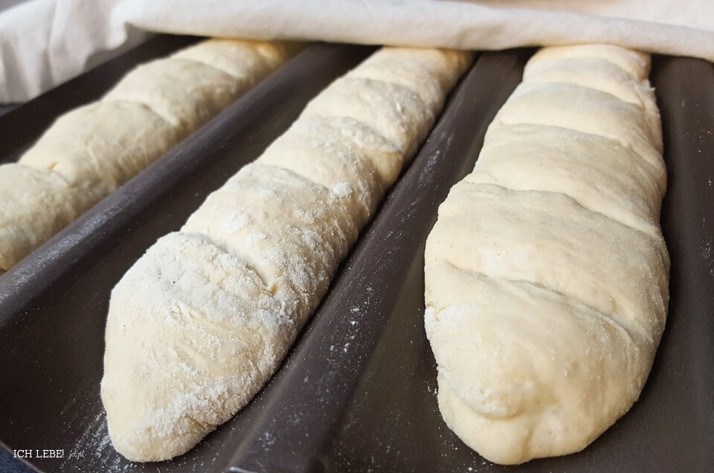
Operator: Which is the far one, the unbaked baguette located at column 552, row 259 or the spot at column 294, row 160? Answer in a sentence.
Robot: The more distant is the spot at column 294, row 160.
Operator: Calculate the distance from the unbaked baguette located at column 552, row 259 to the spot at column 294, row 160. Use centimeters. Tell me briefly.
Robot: About 11.9cm, straight-line.
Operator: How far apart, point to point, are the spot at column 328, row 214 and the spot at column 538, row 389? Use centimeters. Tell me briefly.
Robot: Close to 11.1cm.
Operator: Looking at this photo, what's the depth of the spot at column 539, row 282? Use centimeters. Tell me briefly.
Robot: 22.2cm, roughly.
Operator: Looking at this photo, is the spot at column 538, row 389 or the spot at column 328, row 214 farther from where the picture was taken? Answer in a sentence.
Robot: I think the spot at column 328, row 214.
